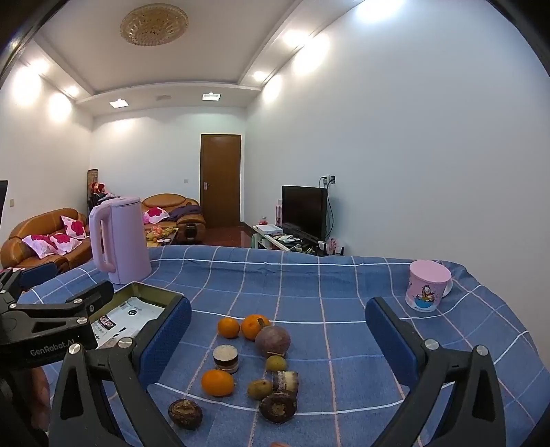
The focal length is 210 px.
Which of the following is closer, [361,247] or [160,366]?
[160,366]

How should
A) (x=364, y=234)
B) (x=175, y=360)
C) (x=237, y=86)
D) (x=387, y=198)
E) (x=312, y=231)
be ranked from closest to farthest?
(x=175, y=360)
(x=387, y=198)
(x=364, y=234)
(x=312, y=231)
(x=237, y=86)

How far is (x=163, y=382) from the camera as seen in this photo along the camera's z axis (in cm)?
19.6

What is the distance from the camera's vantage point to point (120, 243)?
420 mm

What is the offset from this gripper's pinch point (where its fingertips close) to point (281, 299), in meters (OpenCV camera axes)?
(0.007, 0.096, 0.303)

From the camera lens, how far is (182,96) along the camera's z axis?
10.312ft

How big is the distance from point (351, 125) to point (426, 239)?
1.032 meters

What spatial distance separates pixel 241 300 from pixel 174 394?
10.01 inches

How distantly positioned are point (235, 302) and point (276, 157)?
268.8 centimetres

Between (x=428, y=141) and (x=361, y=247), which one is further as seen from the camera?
(x=361, y=247)

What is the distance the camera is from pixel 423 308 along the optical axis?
1.145 feet

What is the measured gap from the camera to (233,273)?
0.501 m

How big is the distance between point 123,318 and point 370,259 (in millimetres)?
571

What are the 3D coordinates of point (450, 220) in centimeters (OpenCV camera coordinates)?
(88.4, -8.4, 81.1)

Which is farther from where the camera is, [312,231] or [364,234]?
[312,231]

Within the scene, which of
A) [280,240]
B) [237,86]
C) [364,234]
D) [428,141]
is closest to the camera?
[428,141]

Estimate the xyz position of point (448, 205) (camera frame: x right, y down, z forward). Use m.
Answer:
(0.880, -0.160, 0.811)

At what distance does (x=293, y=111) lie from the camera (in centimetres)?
222.4

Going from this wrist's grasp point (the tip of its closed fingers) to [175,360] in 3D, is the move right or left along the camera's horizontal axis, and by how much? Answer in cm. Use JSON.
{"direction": "left", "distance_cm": 14.7}

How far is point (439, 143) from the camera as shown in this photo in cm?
79.8

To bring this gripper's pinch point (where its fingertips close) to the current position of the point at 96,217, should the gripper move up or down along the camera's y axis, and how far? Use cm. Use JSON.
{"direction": "up", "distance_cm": 8.1}

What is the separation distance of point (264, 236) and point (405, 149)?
1.592 meters

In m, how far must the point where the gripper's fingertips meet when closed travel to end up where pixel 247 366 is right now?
0.190

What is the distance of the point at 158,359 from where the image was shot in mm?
67

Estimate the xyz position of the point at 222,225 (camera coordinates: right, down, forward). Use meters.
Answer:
(-1.203, -0.241, 4.530)

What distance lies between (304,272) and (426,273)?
0.918 ft

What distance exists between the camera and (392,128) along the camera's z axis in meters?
1.072
